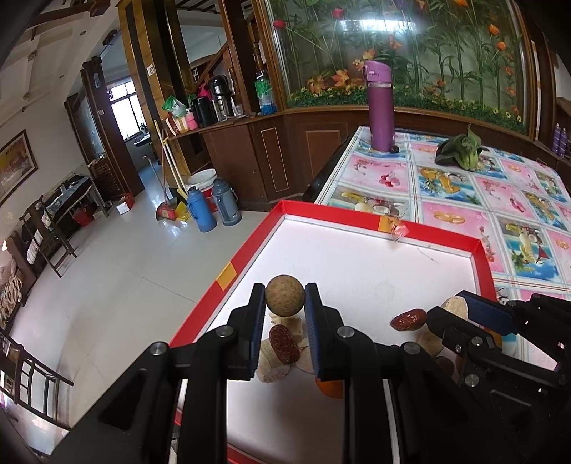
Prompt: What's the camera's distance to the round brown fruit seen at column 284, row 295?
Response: About 0.107m

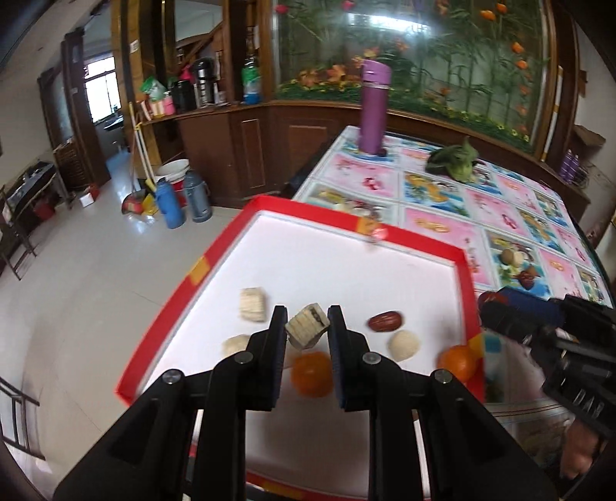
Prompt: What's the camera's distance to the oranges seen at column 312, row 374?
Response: About 0.137m

